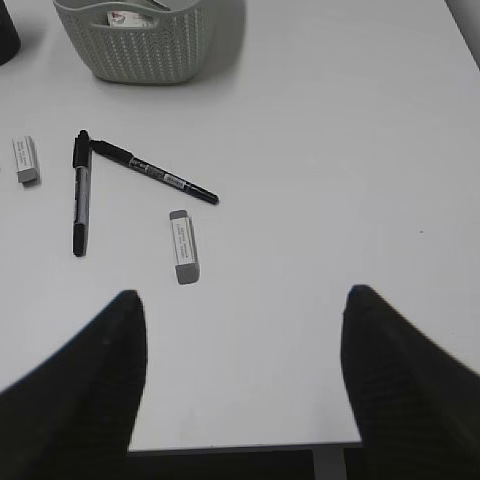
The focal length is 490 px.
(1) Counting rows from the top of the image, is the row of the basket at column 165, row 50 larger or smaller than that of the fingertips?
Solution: Smaller.
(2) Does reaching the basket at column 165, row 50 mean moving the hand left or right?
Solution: left
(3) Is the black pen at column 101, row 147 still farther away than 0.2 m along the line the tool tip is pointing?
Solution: Yes.
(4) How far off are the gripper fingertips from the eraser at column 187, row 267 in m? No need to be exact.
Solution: 0.27
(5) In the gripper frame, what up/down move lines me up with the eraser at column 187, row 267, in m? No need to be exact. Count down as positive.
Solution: +0.12
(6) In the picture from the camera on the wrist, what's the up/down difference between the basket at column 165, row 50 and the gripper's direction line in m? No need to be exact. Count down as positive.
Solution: -0.03
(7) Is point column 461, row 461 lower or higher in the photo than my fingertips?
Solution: Lower.
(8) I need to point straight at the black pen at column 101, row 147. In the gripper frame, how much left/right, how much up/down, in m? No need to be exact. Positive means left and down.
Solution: [+0.13, +0.05]
